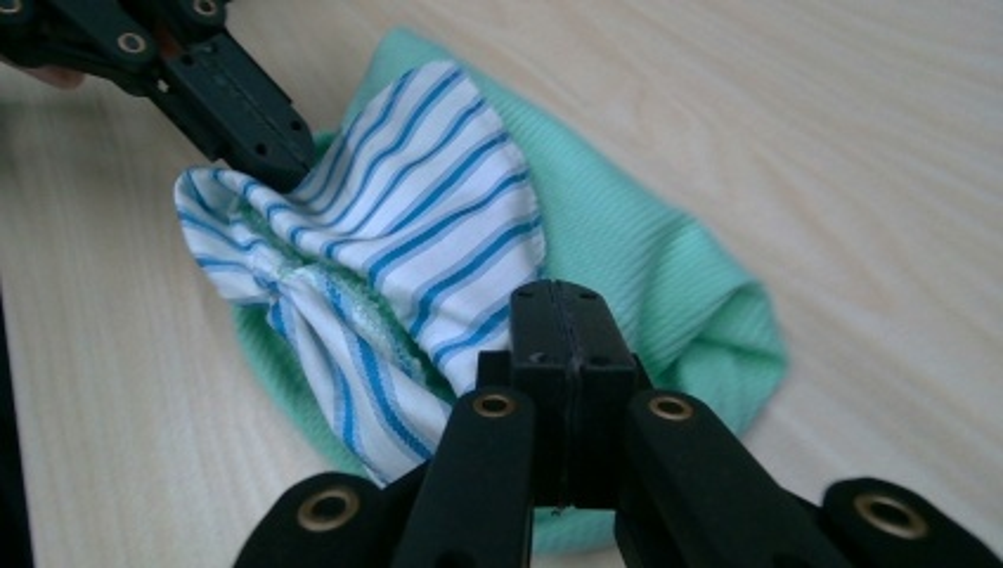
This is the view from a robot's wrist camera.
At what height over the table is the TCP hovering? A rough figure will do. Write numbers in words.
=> five centimetres
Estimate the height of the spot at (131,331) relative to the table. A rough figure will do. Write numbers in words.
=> zero centimetres
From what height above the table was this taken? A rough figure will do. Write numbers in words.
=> fifteen centimetres
